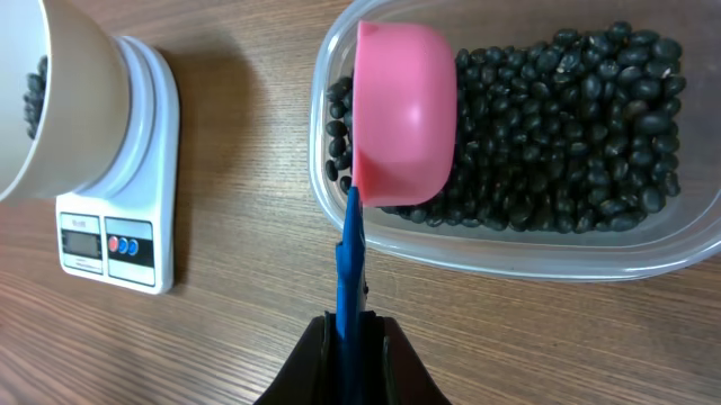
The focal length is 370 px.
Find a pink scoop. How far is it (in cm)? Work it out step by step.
Position in the image: (403, 79)
Edges: (353, 113), (456, 118)
Span in pixels = sqrt((456 - 353)^2 + (118 - 113)^2) = 103 px
Real span ≈ 3.6 cm
Depth = focal length * real span / span in pixels = 370 * 3.6 / 103 = 12.9 cm
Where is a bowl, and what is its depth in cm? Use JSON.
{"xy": [674, 240], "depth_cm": 11.7}
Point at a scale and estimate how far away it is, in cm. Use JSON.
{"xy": [114, 215], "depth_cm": 31.5}
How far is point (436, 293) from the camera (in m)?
0.22
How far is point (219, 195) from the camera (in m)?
0.29
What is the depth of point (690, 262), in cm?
11.4
